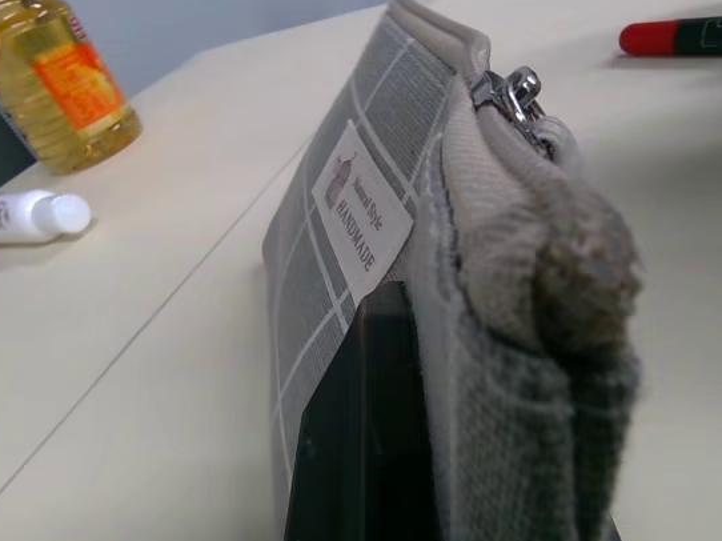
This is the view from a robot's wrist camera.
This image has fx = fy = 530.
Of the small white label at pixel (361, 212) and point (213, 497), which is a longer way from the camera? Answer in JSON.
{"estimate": "point (213, 497)"}
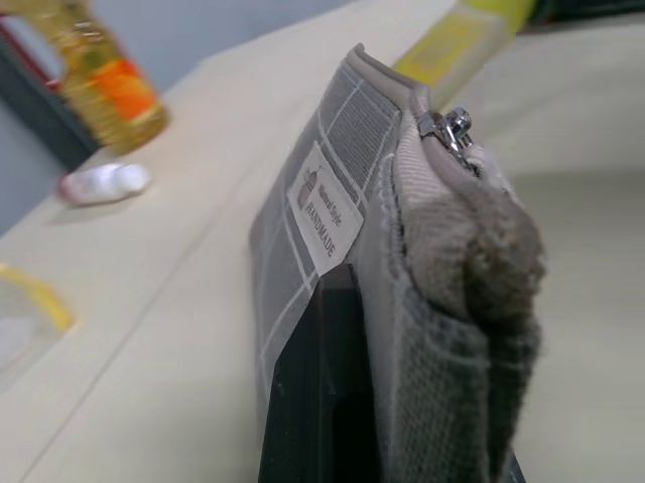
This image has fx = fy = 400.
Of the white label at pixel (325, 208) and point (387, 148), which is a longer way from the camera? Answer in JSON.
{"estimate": "white label at pixel (325, 208)"}
